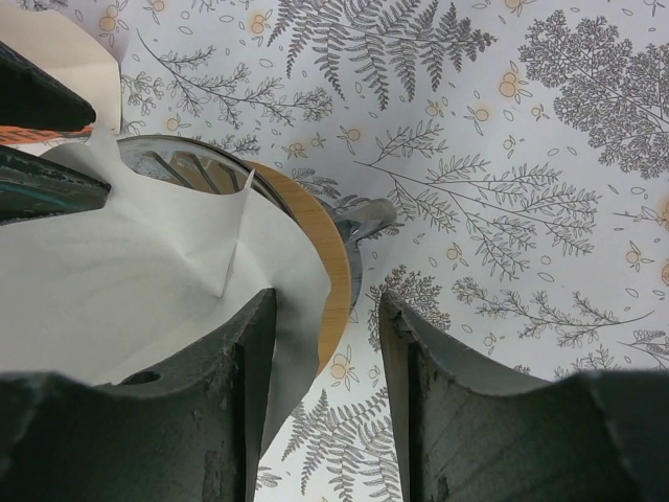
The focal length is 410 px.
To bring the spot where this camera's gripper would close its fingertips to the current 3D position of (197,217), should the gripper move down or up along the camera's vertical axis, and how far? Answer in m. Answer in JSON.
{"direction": "up", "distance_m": 0.030}

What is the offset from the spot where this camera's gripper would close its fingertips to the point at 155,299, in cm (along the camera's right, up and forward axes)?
(-6.8, -0.1, 1.2)

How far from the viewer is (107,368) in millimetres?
154

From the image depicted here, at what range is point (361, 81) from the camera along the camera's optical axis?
0.943ft

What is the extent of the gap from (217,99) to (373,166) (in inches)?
4.90

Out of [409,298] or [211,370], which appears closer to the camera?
[211,370]

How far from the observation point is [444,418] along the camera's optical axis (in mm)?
63

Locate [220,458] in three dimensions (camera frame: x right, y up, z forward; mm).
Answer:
(-20, -36, 71)

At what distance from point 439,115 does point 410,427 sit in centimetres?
24.1

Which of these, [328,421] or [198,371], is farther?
[328,421]

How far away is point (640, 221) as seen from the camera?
269 millimetres

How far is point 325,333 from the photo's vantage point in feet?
0.590

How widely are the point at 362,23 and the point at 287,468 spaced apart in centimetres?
32.2

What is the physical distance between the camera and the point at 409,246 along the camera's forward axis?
0.285 metres

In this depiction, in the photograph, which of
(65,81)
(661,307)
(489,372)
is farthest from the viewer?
(65,81)

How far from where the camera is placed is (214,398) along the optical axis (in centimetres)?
6.9

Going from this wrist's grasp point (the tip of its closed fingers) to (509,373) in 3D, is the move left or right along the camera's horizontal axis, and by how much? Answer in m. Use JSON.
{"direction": "right", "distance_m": 0.035}

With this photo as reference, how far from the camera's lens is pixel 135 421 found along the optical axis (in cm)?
4.6

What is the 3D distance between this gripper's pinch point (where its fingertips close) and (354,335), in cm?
14.7

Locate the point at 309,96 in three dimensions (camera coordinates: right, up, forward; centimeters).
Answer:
(-1.6, 11.1, 29.1)

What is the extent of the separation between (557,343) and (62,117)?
300 millimetres

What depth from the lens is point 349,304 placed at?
0.182 m

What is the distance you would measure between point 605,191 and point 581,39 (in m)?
0.104

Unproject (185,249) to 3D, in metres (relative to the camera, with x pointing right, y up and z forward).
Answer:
(-0.056, 0.001, 0.156)

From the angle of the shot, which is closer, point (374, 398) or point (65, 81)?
point (374, 398)

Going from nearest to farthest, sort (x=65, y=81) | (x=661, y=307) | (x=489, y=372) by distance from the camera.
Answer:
1. (x=489, y=372)
2. (x=661, y=307)
3. (x=65, y=81)

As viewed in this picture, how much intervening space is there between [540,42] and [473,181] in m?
0.104
